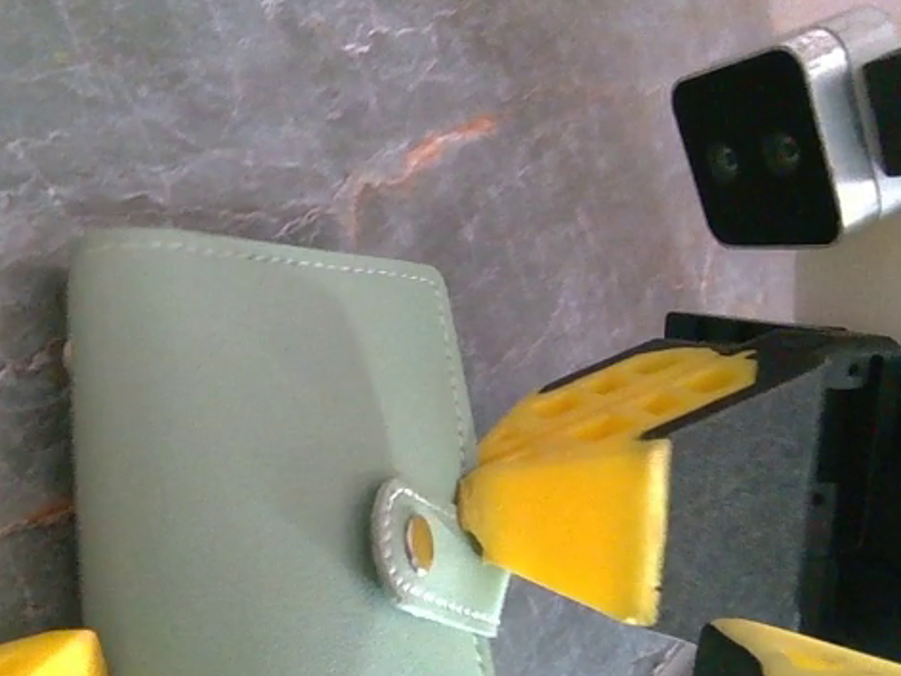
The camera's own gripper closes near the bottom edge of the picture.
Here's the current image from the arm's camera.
The end-effector-frame vertical offset from the gripper line to the card holder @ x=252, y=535 comes out to 0.2 in up.
Taken left-right from the claw, the card holder is located 0.9 in to the left.
To be level with the card holder, the gripper must still advance 0.7 in.
